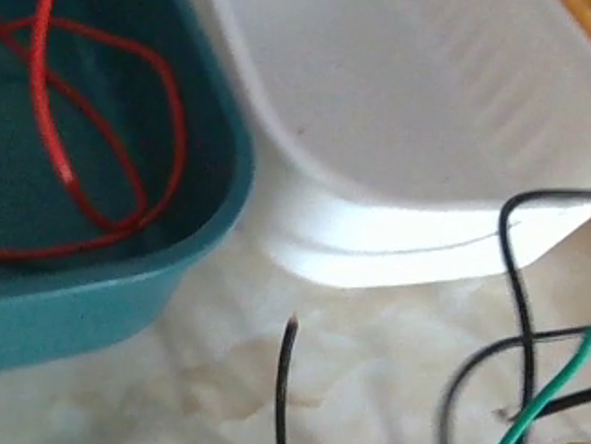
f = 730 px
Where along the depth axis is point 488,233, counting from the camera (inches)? 9.6
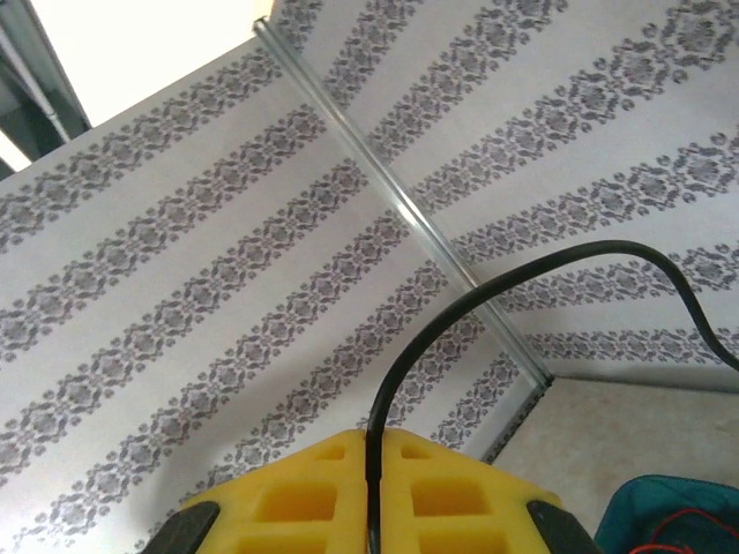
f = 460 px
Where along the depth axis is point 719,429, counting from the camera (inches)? 24.4
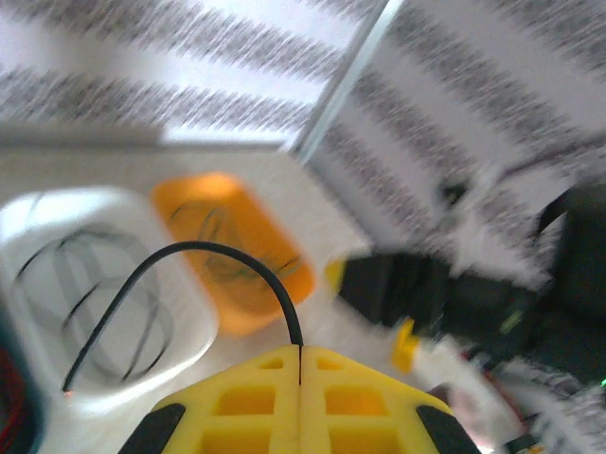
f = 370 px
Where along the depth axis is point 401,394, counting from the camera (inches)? 2.7
